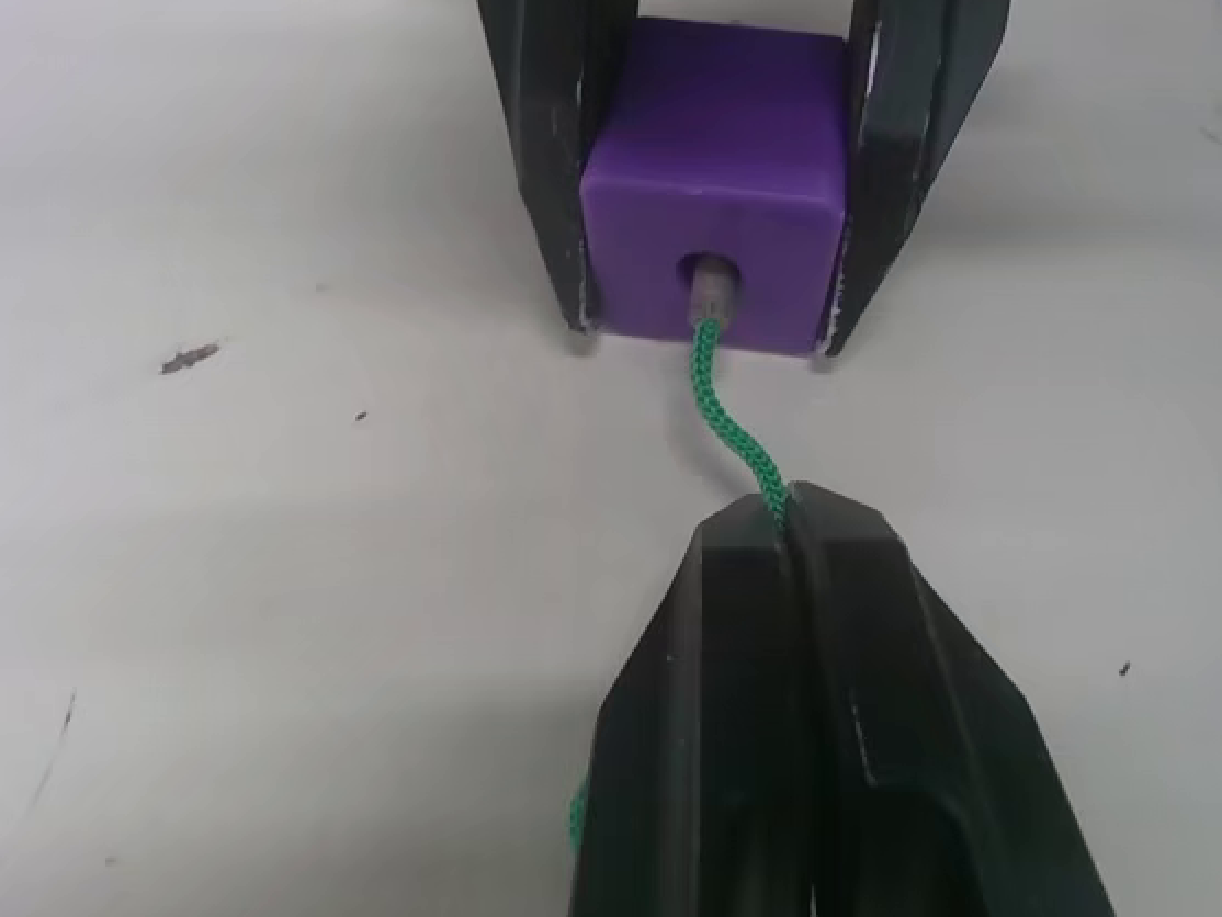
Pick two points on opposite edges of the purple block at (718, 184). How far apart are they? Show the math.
Physical size ≈ 2.8 cm
Opposite edges: (585, 169), (843, 199)
Size in pixels = √((843 − 585)² + (199 − 169)²) = 260 px
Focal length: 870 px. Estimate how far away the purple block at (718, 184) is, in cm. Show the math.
Depth = focal length × physical size / size in pixels = 870 × 2.8 / 260 = 9.4 cm
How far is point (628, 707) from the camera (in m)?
0.07
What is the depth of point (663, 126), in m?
0.10
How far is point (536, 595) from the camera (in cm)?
9.7
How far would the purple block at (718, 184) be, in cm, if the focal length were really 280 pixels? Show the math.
Depth = focal length × physical size / size in pixels = 280 × 2.8 / 260 = 3.0 cm
